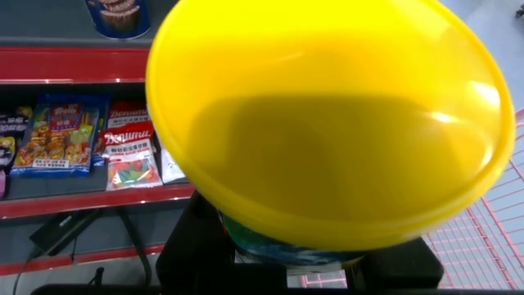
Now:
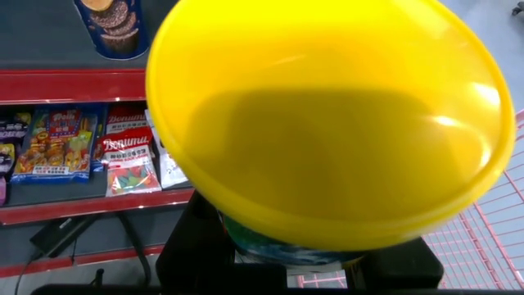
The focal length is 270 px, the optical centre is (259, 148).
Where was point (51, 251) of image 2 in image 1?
[50, 249]
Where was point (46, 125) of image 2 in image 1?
[47, 119]
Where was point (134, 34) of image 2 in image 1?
[135, 11]
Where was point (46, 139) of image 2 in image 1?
[46, 133]
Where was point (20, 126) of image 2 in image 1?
[21, 120]
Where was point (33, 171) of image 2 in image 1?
[33, 164]
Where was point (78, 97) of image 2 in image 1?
[77, 78]
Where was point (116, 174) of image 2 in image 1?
[117, 168]
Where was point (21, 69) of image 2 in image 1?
[19, 47]
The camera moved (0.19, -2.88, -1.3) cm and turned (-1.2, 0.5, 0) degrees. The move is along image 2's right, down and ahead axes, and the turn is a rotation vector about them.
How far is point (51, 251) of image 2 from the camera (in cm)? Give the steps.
Match in image 1: (50, 249)
Lens distortion: small
Corrected for the turn = (50, 249) rotated by (1.2, -0.5, 0) degrees = (48, 243)
Disparity in y = 243 - 251 = -8 px, too small to triangulate
Estimated depth: about 90.5 cm
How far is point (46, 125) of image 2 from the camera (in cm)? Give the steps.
Match in image 1: (47, 119)
Lens distortion: small
Corrected for the turn = (47, 119) rotated by (1.2, -0.5, 0) degrees = (43, 113)
Disparity in y = 113 - 125 = -12 px
Pixels from centre = 113 - 148 = -35 px
Depth = (focal length * move down - pixels from centre * move ahead) / disparity = (270 * (-2.88) - (-35) * (-1.3)) / (-12) = (-777.6 - 45.5) / (-12) = -823.1 / (-12) = 68.6 cm
